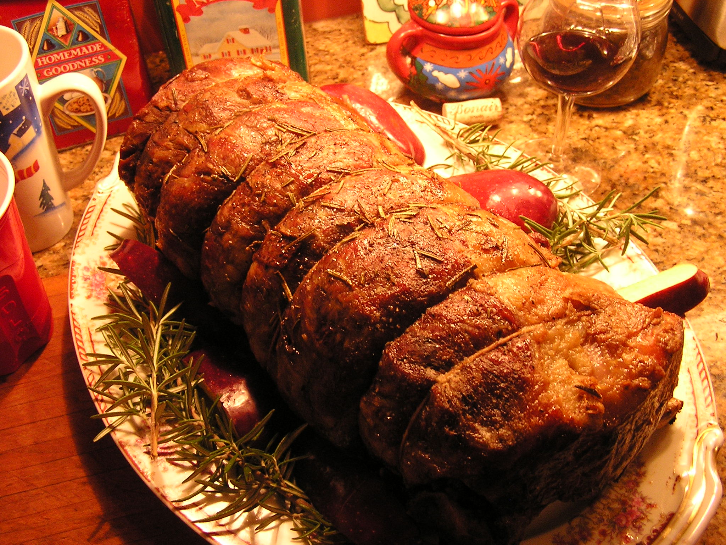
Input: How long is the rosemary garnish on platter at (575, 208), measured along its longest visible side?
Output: 19.2 cm
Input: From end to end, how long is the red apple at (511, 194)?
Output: 7.4 cm
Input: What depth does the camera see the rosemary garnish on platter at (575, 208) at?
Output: 67.4 cm
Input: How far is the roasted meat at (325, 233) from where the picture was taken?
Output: 50.1 cm
